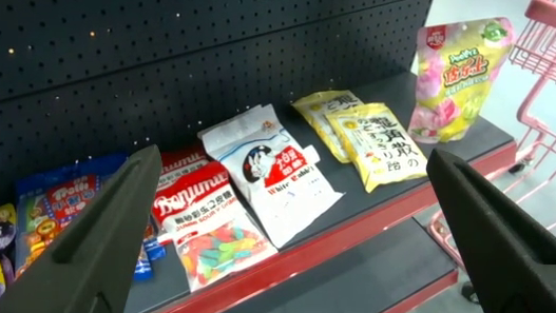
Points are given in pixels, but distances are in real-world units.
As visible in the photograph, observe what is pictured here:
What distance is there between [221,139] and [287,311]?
49.1 cm

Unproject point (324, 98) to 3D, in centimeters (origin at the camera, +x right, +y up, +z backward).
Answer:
(9.3, 11.7, -71.5)

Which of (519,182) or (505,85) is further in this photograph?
(505,85)

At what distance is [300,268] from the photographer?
50.6cm

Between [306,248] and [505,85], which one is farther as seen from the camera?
[505,85]

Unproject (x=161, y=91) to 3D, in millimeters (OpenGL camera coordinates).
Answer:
(-189, 105, -561)

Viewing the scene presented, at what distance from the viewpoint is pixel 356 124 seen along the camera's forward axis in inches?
25.08

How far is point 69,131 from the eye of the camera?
52.2 cm

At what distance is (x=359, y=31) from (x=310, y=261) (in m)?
0.454

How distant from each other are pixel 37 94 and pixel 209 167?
0.257m

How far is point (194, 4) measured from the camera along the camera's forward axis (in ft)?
1.674

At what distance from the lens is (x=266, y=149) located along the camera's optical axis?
0.558 m

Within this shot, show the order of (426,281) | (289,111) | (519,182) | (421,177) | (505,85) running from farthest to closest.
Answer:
(505,85) > (519,182) > (426,281) > (289,111) > (421,177)

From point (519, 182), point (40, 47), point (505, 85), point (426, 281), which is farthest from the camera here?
point (505, 85)

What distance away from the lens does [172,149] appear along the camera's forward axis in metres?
0.633

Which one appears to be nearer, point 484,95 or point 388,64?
point 484,95

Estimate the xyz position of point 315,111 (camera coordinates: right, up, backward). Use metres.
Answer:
(0.072, 0.086, -0.677)

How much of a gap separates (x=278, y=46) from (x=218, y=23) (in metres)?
0.120

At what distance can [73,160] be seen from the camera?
0.554 meters

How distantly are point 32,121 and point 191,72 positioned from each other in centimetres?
24.3

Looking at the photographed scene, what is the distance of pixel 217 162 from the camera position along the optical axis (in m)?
0.539

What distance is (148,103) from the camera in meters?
0.561

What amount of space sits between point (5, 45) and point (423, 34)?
582mm
